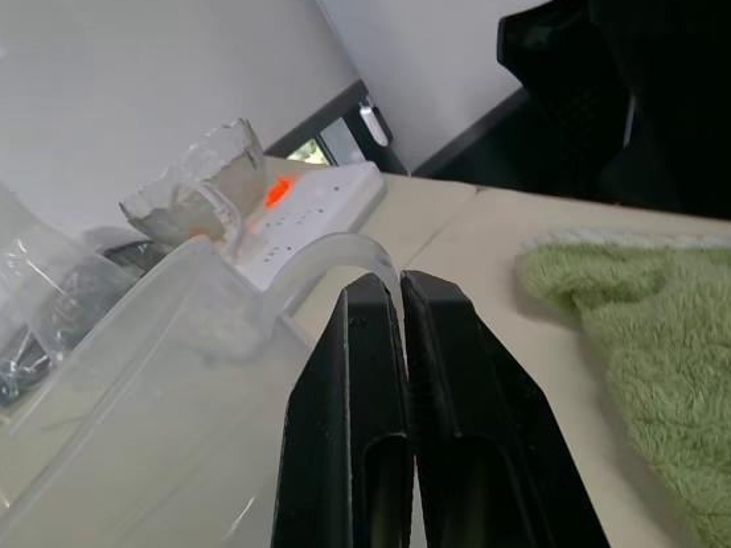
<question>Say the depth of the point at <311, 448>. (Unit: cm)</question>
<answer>6.0 cm</answer>
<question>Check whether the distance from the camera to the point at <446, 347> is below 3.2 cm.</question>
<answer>nope</answer>
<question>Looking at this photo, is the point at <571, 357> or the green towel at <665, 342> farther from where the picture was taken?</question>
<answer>the point at <571, 357></answer>
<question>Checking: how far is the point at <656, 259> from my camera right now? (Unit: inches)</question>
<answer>7.7 in</answer>
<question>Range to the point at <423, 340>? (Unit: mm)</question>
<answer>74 mm</answer>
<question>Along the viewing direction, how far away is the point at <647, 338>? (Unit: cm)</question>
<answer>17.0 cm</answer>
